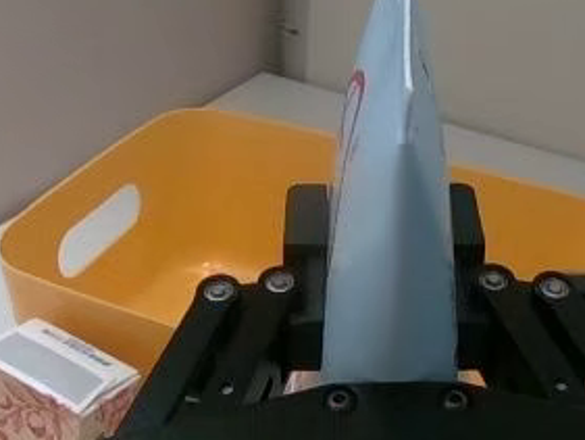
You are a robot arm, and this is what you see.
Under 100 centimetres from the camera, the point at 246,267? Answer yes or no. Yes
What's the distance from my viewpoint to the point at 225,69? I'd say 83.6 centimetres.
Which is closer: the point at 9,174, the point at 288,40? It looks like the point at 9,174 is nearer.
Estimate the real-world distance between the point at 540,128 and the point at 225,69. Just about 32.0 centimetres.
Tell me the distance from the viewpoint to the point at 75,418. Close to 33.4 centimetres.
